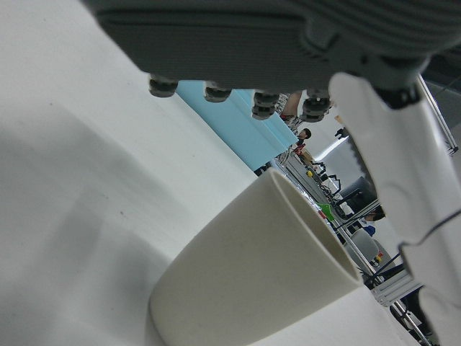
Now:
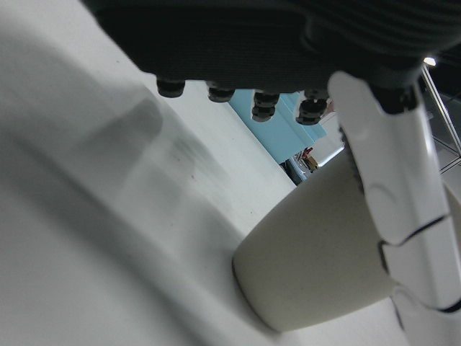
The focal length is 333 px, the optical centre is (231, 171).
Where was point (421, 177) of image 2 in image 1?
moved
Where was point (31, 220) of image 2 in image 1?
out of view
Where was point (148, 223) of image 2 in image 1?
[47, 276]
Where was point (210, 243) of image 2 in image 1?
[126, 281]
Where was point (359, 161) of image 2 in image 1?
moved
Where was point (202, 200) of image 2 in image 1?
[128, 236]
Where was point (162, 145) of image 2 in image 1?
[88, 185]
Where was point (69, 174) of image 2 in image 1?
out of view
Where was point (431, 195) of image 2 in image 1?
moved
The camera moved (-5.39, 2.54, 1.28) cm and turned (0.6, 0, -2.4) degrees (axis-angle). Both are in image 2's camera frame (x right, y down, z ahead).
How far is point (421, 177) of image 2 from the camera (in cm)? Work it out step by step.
Match in image 1: it moved, so can't triangulate
Estimated depth ≈ 10.7 cm
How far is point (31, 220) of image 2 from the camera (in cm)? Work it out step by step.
Match in image 1: out of view, so can't triangulate
Estimated depth ≈ 9.7 cm
